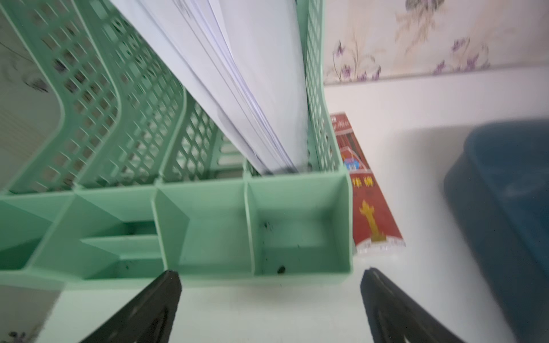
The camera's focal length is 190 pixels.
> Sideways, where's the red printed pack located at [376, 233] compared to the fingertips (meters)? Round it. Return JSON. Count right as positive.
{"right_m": 0.11}
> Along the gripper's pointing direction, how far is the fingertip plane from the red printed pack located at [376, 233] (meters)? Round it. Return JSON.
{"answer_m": 0.08}
